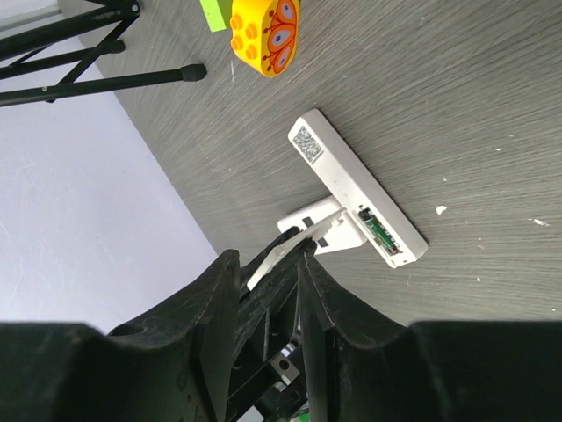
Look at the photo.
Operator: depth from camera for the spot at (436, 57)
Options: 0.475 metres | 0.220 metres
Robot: 0.220 metres
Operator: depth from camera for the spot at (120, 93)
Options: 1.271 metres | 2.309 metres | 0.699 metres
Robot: 0.699 metres
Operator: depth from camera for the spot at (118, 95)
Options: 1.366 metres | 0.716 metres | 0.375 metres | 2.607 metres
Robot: 0.716 metres
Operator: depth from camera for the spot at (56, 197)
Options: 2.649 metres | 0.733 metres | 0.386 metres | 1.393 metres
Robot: 0.733 metres
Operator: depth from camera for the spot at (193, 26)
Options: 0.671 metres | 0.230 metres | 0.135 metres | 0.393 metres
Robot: 0.393 metres
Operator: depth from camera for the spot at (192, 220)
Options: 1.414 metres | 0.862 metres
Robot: 0.862 metres
